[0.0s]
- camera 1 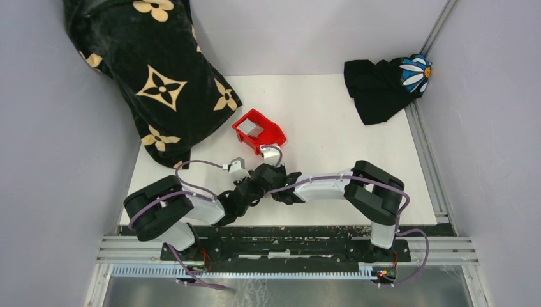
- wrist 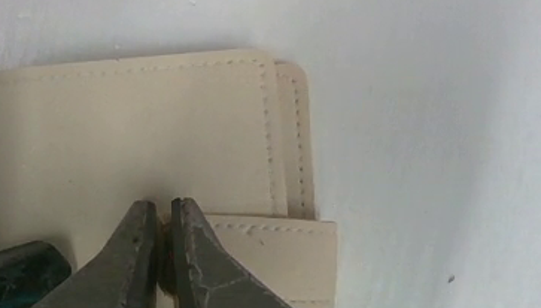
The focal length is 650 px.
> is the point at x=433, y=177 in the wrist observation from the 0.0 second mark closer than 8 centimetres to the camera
No
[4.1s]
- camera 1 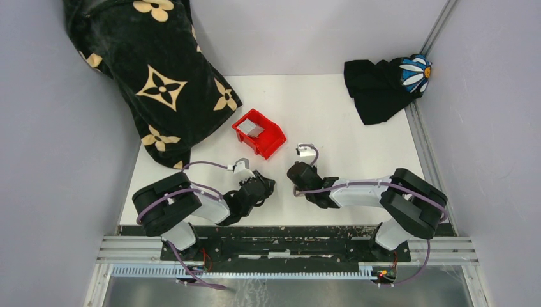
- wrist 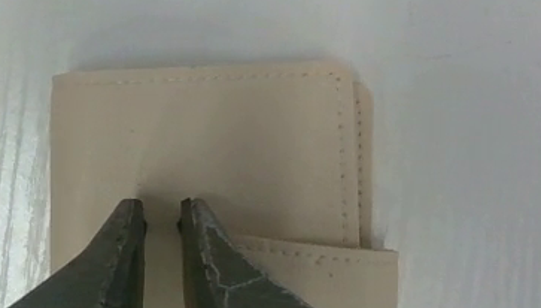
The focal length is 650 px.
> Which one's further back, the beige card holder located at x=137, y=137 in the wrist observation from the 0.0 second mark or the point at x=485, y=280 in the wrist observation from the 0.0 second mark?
The point at x=485, y=280 in the wrist observation from the 0.0 second mark
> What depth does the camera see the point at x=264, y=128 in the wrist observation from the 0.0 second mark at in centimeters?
15.7 centimetres
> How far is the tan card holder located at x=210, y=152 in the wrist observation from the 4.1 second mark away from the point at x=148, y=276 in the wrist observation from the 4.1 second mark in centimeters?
3.3 centimetres
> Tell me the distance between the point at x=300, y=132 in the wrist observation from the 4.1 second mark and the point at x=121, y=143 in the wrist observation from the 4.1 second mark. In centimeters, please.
4.3 centimetres
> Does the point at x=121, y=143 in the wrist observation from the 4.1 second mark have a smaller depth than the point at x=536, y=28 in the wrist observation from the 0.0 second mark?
Yes
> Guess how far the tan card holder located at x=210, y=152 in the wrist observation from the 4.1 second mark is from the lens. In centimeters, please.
15.2 centimetres
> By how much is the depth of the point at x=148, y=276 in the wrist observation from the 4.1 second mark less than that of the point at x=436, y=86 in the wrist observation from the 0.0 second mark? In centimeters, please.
2.5 centimetres
